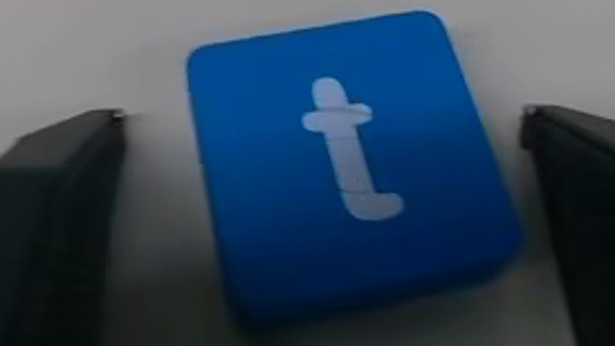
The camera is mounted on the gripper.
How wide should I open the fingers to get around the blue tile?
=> 31 mm
